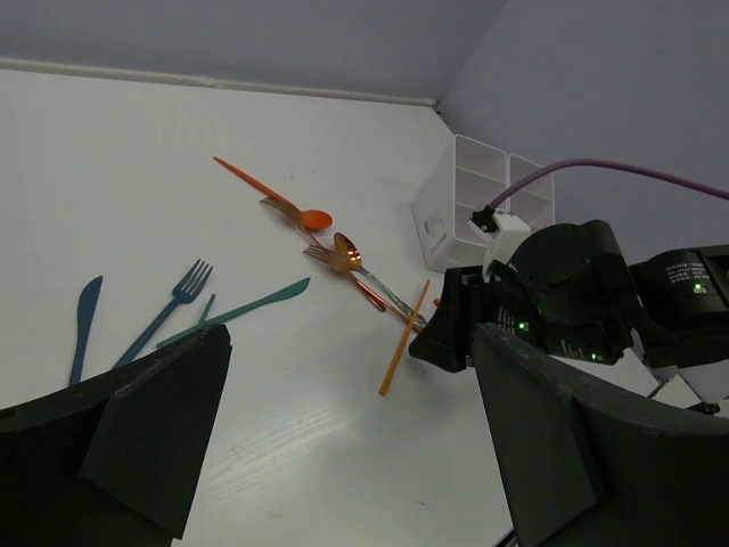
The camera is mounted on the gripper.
Of the spot at pixel (341, 204) and the spot at pixel (127, 235), the one sitting further away is the spot at pixel (341, 204).
From the camera's viewpoint, the farther of the spot at pixel (285, 157) and the spot at pixel (31, 439) is the spot at pixel (285, 157).
The estimated depth of the spot at pixel (624, 413) from the camera is 7.1cm.
